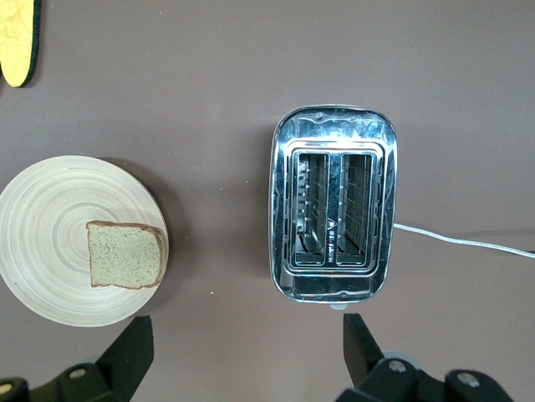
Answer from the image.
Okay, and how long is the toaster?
I'd put the toaster at 9.6 in.

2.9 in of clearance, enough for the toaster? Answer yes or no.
no

